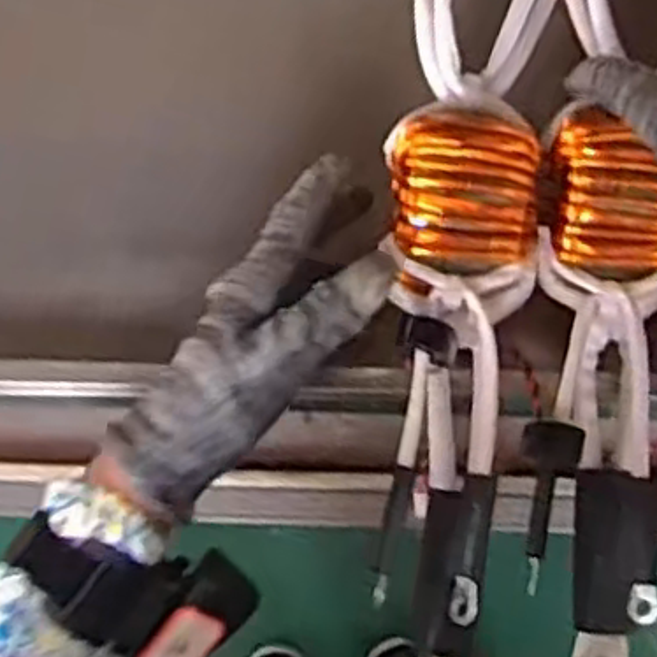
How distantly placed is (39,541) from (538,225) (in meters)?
0.241

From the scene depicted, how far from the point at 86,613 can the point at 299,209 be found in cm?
18.5

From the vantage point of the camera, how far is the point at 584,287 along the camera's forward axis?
1.472ft

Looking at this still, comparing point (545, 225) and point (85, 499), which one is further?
point (545, 225)

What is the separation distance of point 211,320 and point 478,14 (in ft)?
0.633

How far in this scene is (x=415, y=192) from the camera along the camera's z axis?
43.7 centimetres

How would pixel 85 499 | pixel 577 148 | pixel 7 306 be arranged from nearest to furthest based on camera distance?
1. pixel 85 499
2. pixel 577 148
3. pixel 7 306

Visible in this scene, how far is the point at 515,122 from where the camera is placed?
46.4cm

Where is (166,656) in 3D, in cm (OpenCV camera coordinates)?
(-6.6, 13.3, 43.4)

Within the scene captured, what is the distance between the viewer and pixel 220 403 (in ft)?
1.330

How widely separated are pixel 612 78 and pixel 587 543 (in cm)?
20.2

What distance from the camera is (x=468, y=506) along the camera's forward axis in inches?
16.73

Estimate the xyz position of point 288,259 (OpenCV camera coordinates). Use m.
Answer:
(-0.017, -0.029, 0.438)

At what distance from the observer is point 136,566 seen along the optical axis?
421 millimetres

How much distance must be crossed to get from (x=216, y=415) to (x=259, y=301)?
0.050 metres

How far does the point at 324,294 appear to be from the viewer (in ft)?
1.355

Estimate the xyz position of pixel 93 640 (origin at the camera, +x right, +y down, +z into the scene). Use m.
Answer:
(-0.092, 0.122, 0.416)

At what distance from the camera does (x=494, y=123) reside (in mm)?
462

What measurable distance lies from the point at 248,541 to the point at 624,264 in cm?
97.6

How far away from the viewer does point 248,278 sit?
42.9cm

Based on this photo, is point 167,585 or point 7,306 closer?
point 167,585

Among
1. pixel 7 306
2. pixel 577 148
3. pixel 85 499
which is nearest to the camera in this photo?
pixel 85 499

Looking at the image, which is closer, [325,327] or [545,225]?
[325,327]
